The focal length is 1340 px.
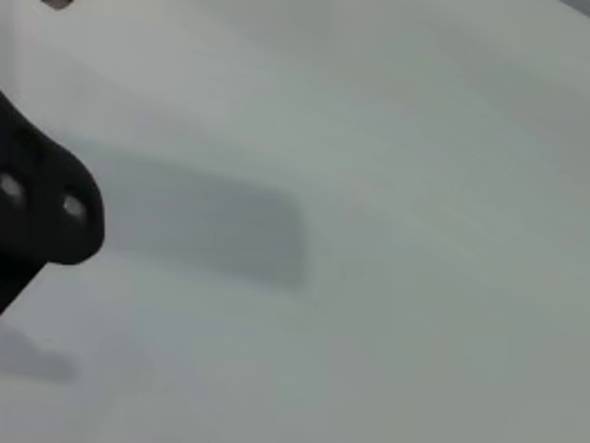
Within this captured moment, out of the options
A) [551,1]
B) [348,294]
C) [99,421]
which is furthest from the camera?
[551,1]

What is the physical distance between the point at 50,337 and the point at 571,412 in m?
0.170

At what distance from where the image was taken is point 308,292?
0.401 metres

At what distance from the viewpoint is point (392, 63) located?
0.534 m

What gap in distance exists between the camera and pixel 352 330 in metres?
0.397

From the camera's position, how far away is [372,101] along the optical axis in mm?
503

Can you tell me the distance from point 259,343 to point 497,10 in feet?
0.992

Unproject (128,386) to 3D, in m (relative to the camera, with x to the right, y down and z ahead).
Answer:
(-0.041, 0.041, 0.339)

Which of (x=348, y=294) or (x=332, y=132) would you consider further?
(x=332, y=132)

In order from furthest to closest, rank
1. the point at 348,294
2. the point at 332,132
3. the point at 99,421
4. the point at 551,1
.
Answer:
the point at 551,1, the point at 332,132, the point at 348,294, the point at 99,421

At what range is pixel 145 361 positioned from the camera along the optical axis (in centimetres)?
34.8

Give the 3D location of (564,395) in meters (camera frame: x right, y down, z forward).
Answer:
(0.086, 0.055, 0.423)

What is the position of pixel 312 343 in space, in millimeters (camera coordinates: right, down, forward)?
(5, 35, 383)

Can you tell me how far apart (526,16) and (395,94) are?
14.8 centimetres

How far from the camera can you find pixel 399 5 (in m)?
0.575

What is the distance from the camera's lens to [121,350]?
0.346 meters

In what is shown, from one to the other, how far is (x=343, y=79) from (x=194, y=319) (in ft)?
0.543

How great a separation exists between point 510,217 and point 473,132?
0.048 metres

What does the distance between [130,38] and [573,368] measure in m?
0.181

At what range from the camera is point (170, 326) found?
361mm

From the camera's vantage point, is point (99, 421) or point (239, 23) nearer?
point (99, 421)

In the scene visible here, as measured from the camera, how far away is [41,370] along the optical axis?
0.329 metres
